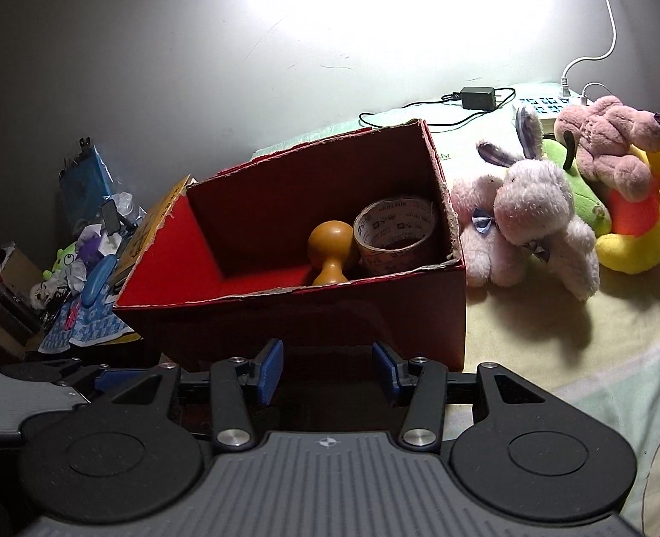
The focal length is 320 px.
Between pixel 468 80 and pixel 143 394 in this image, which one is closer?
pixel 143 394

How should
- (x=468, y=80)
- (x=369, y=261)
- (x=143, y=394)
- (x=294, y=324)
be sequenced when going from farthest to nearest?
1. (x=468, y=80)
2. (x=369, y=261)
3. (x=294, y=324)
4. (x=143, y=394)

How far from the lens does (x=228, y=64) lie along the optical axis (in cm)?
52.4

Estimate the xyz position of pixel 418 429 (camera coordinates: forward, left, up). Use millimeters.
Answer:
(60, -19, -34)

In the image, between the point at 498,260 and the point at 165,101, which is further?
the point at 165,101

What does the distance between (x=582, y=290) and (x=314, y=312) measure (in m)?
0.199

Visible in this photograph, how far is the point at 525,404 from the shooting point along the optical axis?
0.205 feet

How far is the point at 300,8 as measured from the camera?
0.444 m

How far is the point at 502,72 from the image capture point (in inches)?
19.43

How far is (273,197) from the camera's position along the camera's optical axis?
341 mm

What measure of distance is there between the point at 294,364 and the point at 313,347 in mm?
37

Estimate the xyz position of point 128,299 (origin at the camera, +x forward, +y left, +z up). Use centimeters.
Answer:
(24.9, 18.5, -2.8)

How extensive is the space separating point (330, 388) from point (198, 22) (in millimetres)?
674

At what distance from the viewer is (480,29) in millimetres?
438

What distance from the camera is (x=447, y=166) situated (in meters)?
0.399

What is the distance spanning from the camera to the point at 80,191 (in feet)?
2.211

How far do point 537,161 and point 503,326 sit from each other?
0.135 m

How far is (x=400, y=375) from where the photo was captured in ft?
0.306

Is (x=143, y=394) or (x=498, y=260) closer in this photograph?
(x=143, y=394)

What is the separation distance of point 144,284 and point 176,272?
0.052 meters

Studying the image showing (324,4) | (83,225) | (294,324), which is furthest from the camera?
(83,225)

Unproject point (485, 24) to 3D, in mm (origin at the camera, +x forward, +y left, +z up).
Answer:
(427, -302, 476)

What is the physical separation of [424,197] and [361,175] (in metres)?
0.067
